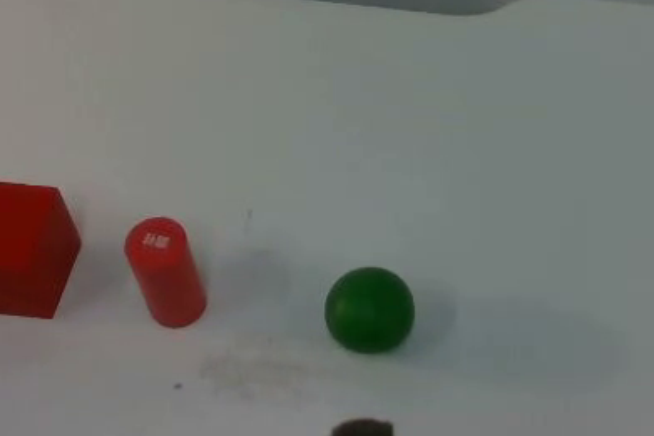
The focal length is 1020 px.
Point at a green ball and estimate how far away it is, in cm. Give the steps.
Position in the image: (370, 301)
Edge pixels: (325, 310), (413, 310)
Span in pixels = 413 - 325 = 88 px
Real span ≈ 4.4 cm
Distance = focal length * real span / span in pixels = 1020 * 4.4 / 88 = 51.0 cm
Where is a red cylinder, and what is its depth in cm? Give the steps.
Position in the image: (156, 244)
Edge pixels: (138, 282), (192, 264)
Span in pixels = sqrt((192 - 138)^2 + (282 - 264)^2) = 57 px
Real span ≈ 2.6 cm
Distance = focal length * real span / span in pixels = 1020 * 2.6 / 57 = 46.5 cm
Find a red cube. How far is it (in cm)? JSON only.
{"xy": [2, 251], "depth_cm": 49.2}
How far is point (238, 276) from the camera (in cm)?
54.5
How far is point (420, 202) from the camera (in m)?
0.576
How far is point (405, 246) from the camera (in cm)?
55.8
